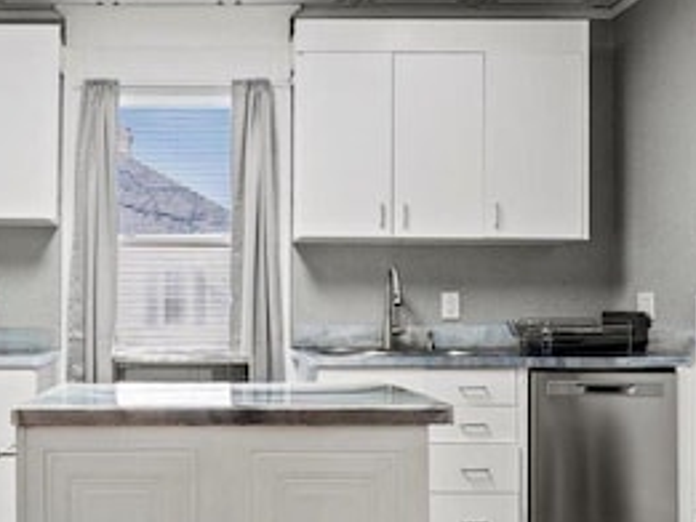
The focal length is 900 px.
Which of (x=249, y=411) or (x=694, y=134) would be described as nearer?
(x=249, y=411)

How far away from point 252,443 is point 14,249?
2.83m

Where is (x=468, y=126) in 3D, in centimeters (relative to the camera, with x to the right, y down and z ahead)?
(53, -63, 447)

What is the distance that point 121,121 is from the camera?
4.56m

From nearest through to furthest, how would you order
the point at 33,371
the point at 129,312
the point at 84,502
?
the point at 84,502, the point at 33,371, the point at 129,312

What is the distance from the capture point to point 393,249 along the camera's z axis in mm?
4714

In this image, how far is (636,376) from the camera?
4.13 metres

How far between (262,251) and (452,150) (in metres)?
1.02

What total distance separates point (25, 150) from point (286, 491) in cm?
267

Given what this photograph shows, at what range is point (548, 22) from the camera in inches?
179

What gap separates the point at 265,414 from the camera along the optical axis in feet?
6.50

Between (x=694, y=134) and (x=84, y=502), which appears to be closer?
(x=84, y=502)

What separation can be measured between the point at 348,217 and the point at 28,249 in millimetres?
1606

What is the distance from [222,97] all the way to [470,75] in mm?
1213

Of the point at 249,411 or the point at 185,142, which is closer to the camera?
the point at 249,411

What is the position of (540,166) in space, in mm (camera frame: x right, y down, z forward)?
(867, -440, 4524)

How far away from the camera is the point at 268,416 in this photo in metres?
1.99

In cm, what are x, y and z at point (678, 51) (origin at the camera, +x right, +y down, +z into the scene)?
(141, -91, 436)

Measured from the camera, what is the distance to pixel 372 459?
2039 mm

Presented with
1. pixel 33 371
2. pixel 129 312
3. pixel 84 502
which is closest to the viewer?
pixel 84 502

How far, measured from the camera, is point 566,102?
4545 mm

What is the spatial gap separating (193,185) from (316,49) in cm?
92

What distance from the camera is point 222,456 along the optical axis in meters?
1.99
